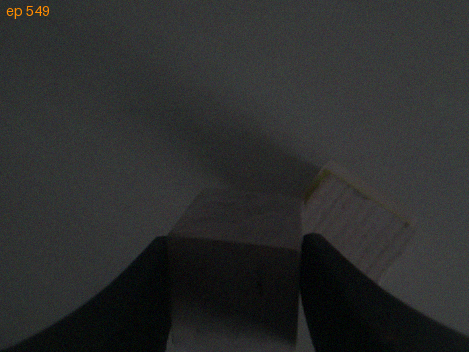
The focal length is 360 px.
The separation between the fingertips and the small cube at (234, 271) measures 20 mm.
